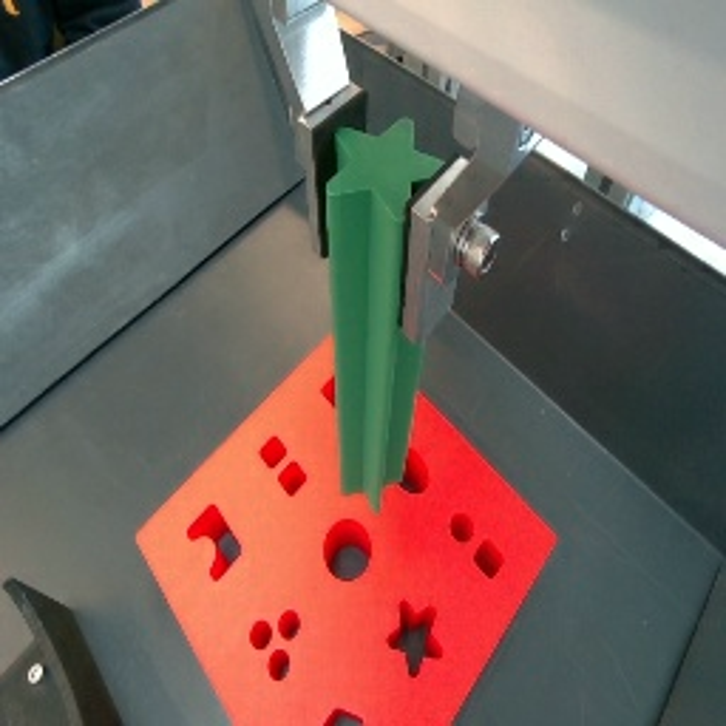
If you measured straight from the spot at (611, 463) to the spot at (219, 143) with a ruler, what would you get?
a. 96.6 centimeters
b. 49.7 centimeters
b. 49.7 centimeters
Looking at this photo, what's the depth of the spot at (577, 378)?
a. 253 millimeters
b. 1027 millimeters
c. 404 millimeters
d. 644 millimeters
c. 404 millimeters
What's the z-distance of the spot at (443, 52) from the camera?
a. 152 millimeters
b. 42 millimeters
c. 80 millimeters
c. 80 millimeters
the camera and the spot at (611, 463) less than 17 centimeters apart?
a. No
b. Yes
a. No
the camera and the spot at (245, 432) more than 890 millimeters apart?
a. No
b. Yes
a. No
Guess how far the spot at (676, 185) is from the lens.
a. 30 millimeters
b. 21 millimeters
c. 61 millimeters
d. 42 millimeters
c. 61 millimeters
